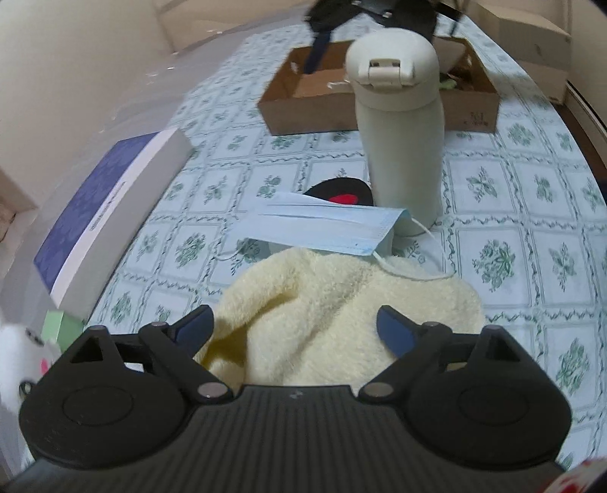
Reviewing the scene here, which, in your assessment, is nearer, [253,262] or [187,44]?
[253,262]

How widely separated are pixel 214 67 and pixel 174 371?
938 millimetres

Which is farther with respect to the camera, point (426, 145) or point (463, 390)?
point (426, 145)

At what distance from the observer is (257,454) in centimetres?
4.0

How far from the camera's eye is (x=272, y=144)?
1.307ft

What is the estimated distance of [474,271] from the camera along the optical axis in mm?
212

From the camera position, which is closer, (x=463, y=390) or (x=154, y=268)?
(x=463, y=390)

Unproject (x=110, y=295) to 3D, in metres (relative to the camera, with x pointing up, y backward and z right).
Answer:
(-0.081, -0.342, -0.268)

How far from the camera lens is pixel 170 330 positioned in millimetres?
93

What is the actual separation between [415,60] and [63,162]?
4.188 ft

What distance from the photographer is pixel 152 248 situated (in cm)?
36.1

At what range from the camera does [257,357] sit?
14.8 centimetres

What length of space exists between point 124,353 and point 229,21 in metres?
1.620

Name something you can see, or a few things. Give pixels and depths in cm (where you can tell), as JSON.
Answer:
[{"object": "cream fluffy towel", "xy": [342, 303], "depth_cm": 15.6}, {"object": "blue face mask", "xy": [323, 228], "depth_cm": 20.9}, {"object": "red heart", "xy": [345, 199]}, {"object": "shallow cardboard box", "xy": [304, 106], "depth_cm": 34.6}, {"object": "flowered tablecloth", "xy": [512, 212], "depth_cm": 22.3}]

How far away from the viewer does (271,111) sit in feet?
1.209

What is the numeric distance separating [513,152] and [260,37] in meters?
0.960

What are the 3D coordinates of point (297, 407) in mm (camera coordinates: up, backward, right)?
(-36, -54, 0)

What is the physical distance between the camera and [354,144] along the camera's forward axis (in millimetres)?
346
